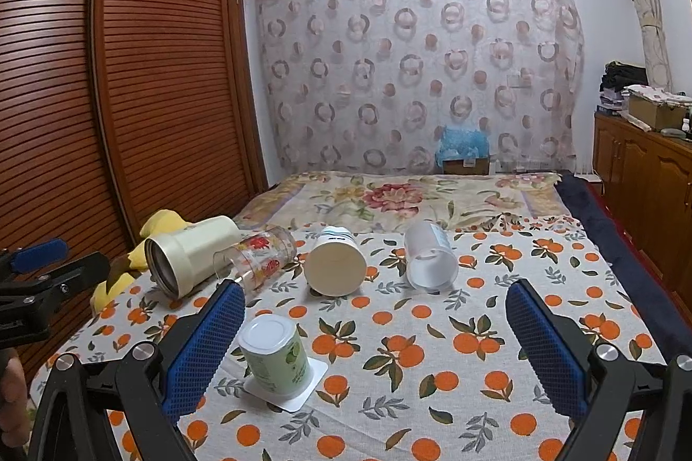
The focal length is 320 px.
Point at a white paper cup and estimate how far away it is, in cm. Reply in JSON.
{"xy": [334, 267], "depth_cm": 35.8}
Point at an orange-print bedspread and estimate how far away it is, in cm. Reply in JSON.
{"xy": [428, 418], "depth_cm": 20.2}
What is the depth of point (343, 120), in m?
2.310
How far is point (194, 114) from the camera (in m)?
1.115
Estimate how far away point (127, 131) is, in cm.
79.5
